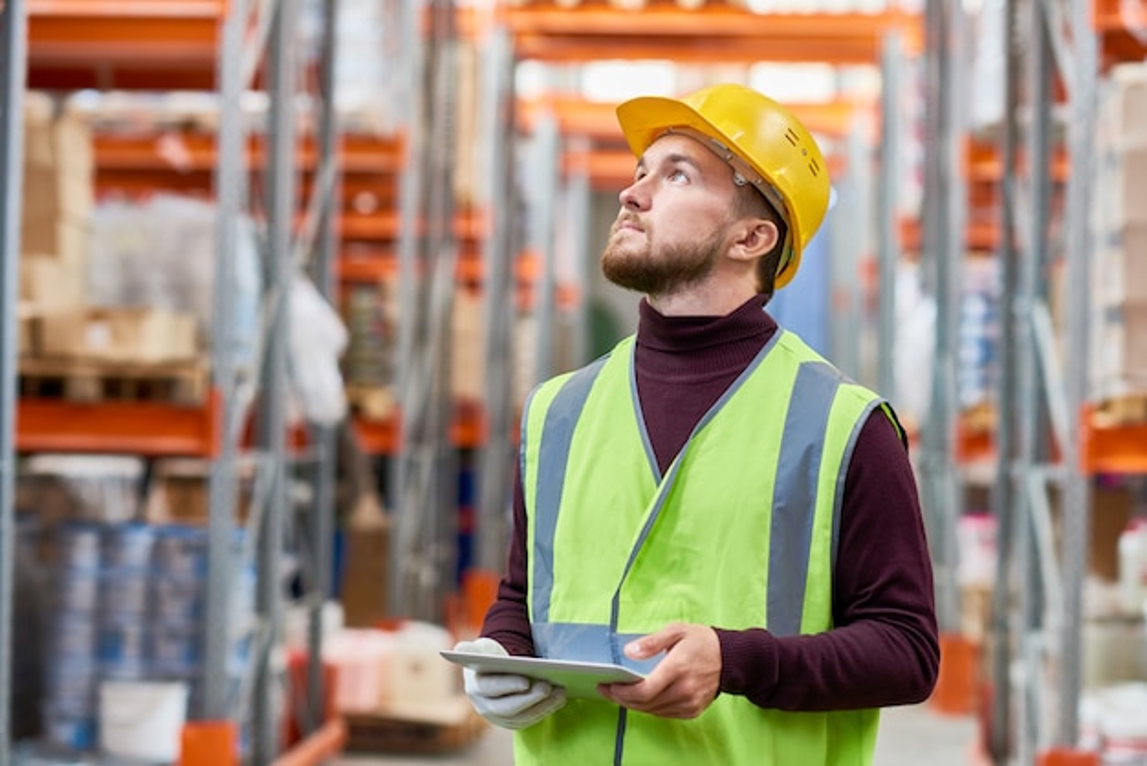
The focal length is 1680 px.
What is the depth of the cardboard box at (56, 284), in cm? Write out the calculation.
Opposite edges: (19, 281), (84, 281)
True size ≈ 24.7 cm
Size in pixels = 84 − 19 = 65 px
Depth = focal length × true size / size in pixels = 1680 × 24.7 / 65 = 638.4 cm
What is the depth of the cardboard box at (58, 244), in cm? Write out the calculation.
Opposite edges: (20, 241), (86, 241)
True size ≈ 25.0 cm
Size in pixels = 86 − 20 = 66 px
Depth = focal length × true size / size in pixels = 1680 × 25.0 / 66 = 636.4 cm
